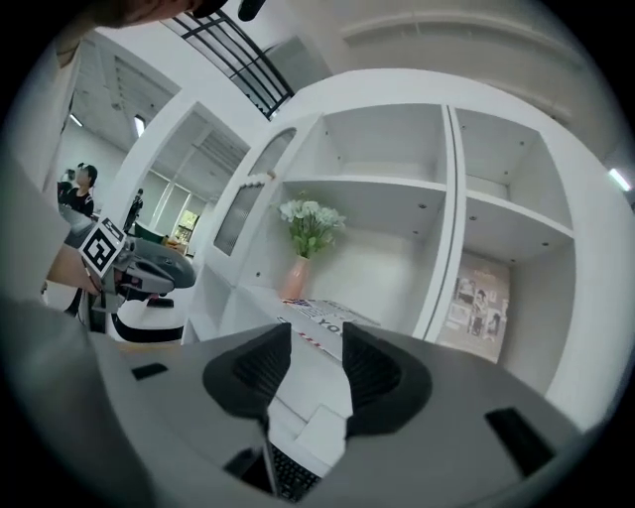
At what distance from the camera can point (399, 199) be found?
0.886 ft

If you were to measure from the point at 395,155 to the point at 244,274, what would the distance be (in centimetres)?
64.9

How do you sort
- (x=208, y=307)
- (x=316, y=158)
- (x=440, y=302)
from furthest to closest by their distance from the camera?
(x=208, y=307) > (x=316, y=158) > (x=440, y=302)

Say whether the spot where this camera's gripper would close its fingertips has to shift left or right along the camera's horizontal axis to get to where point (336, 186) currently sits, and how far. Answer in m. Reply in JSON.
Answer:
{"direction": "right", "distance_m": 0.051}

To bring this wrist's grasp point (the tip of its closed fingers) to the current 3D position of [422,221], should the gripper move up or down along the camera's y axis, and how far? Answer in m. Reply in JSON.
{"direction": "up", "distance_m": 0.122}

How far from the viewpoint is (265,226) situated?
385 millimetres

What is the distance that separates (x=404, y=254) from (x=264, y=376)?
0.443 metres

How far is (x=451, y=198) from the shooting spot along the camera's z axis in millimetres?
182

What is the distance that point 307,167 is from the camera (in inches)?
17.49

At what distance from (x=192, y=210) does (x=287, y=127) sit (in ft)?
22.082

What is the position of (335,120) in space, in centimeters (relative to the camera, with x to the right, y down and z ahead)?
(6.6, -46.2, 42.4)

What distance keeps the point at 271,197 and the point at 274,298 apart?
0.265 meters

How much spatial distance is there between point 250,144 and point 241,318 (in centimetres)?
179.3

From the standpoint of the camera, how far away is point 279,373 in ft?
0.302

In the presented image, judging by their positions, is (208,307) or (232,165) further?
(232,165)

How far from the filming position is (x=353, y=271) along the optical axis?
46.3 centimetres

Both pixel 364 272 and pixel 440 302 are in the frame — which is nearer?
pixel 440 302

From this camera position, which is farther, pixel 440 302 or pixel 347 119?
pixel 347 119

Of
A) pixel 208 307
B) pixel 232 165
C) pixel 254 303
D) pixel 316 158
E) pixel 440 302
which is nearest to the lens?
pixel 440 302

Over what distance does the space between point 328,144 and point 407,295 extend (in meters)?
0.580

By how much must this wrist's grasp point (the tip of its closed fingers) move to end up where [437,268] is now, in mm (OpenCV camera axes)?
(172, -30, 66)

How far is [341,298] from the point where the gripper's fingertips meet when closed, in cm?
37.1

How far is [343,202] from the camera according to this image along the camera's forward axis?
373 millimetres

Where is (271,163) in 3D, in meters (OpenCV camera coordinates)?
(-0.153, -0.298, 0.448)

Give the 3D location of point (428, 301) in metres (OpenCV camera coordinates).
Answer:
(0.148, 0.066, 0.168)

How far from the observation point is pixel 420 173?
0.440 m

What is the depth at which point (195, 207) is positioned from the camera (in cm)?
501.2
